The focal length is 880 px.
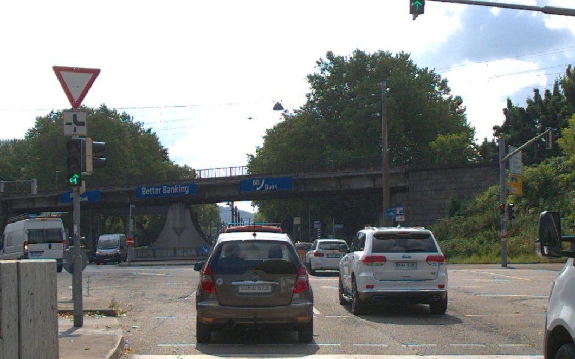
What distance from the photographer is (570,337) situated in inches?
269

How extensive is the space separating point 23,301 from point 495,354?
6.10 metres

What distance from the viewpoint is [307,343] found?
12.0 metres

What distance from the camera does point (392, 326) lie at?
1444 cm

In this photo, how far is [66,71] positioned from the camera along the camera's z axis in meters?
16.3

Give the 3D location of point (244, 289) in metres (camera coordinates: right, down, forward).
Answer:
(-0.64, 1.57, 12.96)

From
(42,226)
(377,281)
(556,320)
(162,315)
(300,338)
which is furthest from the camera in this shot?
(42,226)

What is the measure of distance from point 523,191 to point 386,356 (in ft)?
152

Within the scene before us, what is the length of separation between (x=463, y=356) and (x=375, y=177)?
182ft

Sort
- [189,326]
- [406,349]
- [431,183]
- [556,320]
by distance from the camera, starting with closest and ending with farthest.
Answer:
[556,320]
[406,349]
[189,326]
[431,183]

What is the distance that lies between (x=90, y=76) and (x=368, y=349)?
7905 mm

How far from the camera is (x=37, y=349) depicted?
8058mm

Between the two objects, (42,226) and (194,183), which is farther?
(194,183)

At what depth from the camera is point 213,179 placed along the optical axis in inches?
2880

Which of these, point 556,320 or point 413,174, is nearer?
point 556,320

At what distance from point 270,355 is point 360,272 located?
24.7ft

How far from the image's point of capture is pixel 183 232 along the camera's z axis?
250 ft

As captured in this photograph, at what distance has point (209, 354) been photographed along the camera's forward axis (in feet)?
35.9

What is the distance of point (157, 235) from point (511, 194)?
33.1m

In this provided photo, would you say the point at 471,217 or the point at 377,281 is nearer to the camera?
the point at 377,281

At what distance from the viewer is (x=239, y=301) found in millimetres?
12888

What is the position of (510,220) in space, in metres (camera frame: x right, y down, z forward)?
(13.28, 2.33, 52.31)

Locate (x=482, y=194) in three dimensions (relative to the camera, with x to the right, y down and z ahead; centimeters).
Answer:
(1239, 89, 5579)
